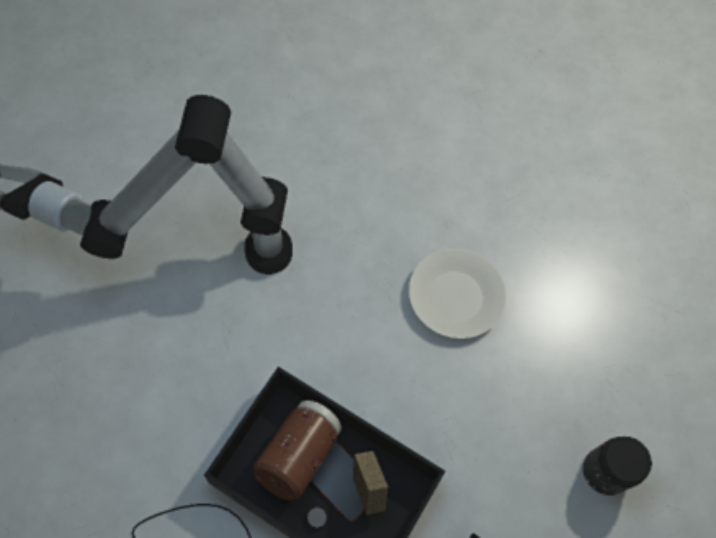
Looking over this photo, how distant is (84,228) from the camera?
122.5 cm

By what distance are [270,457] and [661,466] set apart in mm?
624

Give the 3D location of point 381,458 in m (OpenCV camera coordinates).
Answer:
(0.037, 0.300, 1.313)

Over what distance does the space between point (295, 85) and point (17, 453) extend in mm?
829

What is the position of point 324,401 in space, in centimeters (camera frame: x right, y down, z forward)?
(-5.2, 20.5, 128.3)

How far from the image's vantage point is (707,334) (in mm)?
1435

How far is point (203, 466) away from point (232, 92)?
71.1 centimetres

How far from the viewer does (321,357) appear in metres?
1.378

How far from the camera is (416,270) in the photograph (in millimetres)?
1426

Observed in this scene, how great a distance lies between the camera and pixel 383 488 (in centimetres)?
121.0

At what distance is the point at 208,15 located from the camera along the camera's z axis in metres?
1.650

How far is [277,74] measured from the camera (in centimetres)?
160.1

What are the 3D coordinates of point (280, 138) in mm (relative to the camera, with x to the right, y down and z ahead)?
(-146, -245, 1544)

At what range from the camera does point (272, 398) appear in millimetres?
1342

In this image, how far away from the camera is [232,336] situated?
138.3cm
